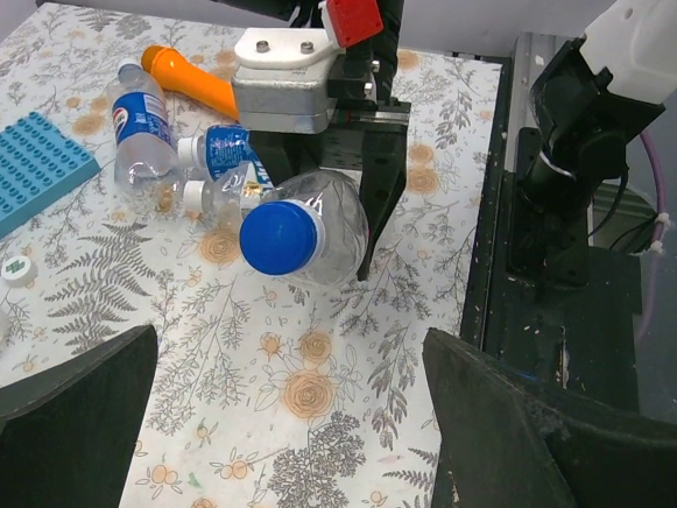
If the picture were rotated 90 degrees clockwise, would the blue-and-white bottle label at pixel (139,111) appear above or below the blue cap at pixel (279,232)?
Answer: Above.
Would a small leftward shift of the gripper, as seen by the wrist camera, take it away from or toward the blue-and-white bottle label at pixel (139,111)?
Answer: Toward.
